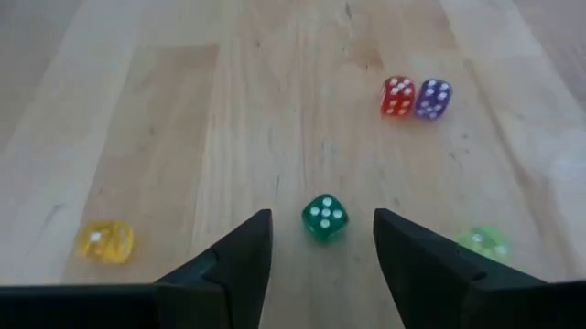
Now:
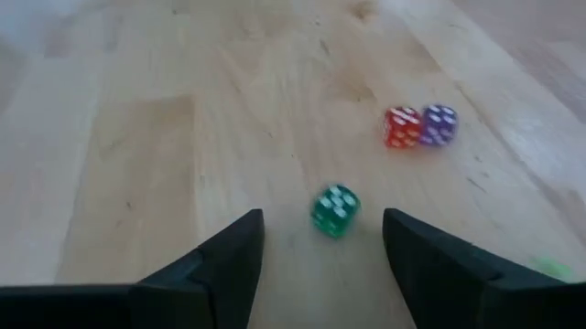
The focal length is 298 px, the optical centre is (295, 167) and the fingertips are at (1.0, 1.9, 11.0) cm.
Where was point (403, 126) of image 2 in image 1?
[395, 96]
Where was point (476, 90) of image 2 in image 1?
[484, 69]
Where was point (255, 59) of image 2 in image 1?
[280, 16]
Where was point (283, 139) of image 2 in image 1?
[290, 96]
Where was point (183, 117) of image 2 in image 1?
[205, 65]
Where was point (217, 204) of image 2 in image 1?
[223, 144]
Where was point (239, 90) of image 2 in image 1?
[259, 45]
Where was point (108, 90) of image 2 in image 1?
[145, 32]
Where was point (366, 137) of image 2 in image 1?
[365, 103]
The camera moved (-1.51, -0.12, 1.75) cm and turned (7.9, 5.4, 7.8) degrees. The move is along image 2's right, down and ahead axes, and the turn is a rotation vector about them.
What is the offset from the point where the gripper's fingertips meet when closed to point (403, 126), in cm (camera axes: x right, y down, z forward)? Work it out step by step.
Same point in image 1: (395, 96)
Lens distortion: small
Without the rotation = (395, 96) rotated by (-7.9, -5.4, -7.8) degrees = (355, 129)
Shift in x = 355 - 403 = -48 px
Pixels from centre = 355 - 295 = 60 px
Depth = (focal length * move right - pixels from centre * move ahead) / shift = (298 * (-1.51) - 60 * 1.75) / (-48) = (-449.98 - 105) / (-48) = -554.98 / (-48) = 11.6 cm
Right of the camera = (x - centre x) * depth / focal length = (403 - 295) * 11.6 / 298 = 4.2 cm
Down from the camera = (y - centre y) * depth / focal length = (126 - 167) * 11.6 / 298 = -1.6 cm
Offset = (right, down, depth) - fingertips = (4.2, -1.6, 11.6) - (1.0, 1.9, 11.0) = (3.2, -3.5, 0.6) cm
Between the fingers? no
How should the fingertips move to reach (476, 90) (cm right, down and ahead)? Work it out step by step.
Same point in image 1: (484, 69)
Lens distortion: small
Without the rotation = (484, 69) rotated by (-7.9, -5.4, -7.8) degrees = (430, 96)
Shift in x = 430 - 476 = -46 px
Pixels from centre = 430 - 295 = 135 px
Depth = (focal length * move right - pixels from centre * move ahead) / shift = (298 * (-1.51) - 135 * 1.75) / (-46) = (-449.98 - 236.25) / (-46) = -686.23 / (-46) = 14.9 cm
Right of the camera: about 9.2 cm
Down from the camera: about -3.9 cm
Offset = (right, down, depth) - fingertips = (9.2, -3.9, 14.9) - (1.0, 1.9, 11.0) = (8.2, -5.8, 3.9) cm
Between the fingers? no
